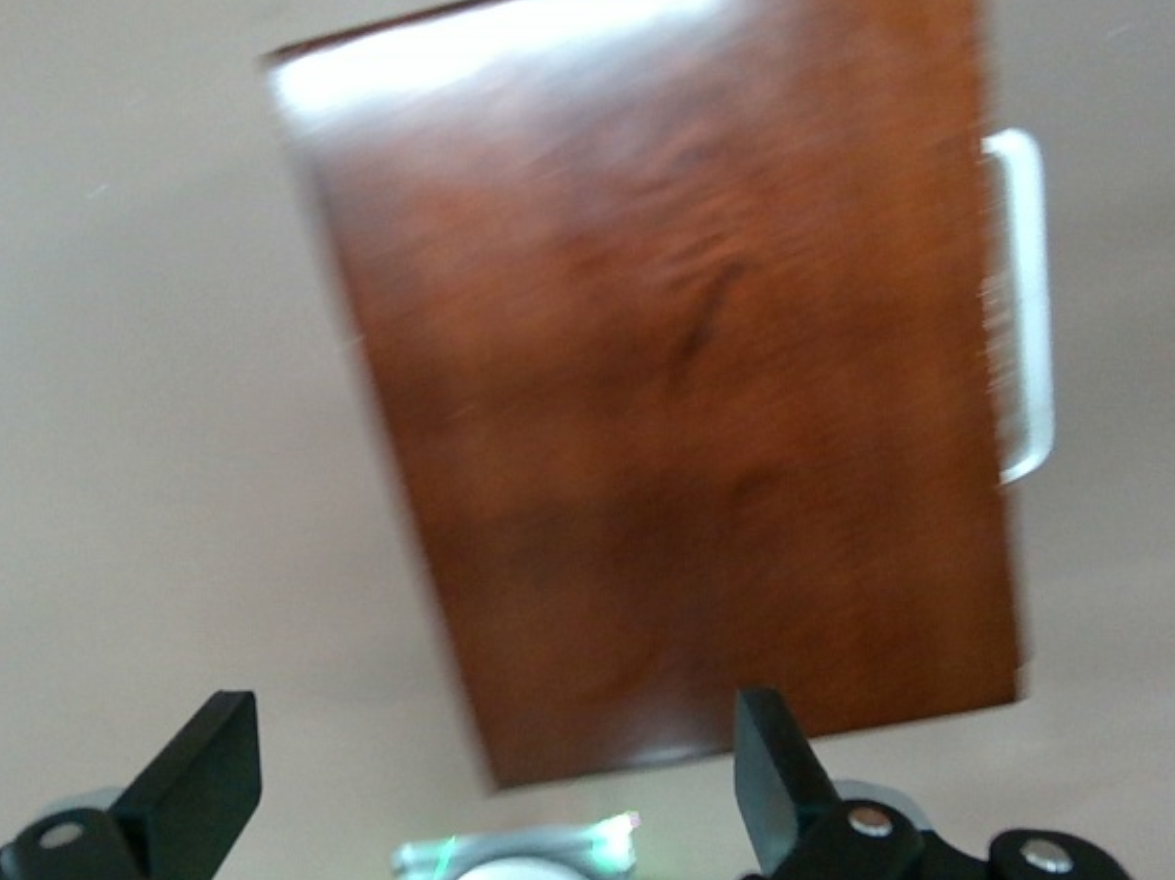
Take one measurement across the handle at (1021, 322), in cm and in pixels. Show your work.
Actual size ≈ 22.5 cm
Opposite edges: (1011, 130), (1030, 469)
Size in pixels = √((1030 - 1011)² + (469 - 130)²) = 340 px
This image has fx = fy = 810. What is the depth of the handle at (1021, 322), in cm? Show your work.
Depth = focal length · actual size / size in pixels = 810 · 22.5 / 340 = 53.6 cm
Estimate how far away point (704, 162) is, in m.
0.31
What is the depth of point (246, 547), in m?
0.59
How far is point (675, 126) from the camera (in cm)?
30.2
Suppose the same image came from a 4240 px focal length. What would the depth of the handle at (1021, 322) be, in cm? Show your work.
Depth = focal length · actual size / size in pixels = 4240 · 22.5 / 340 = 280.6 cm
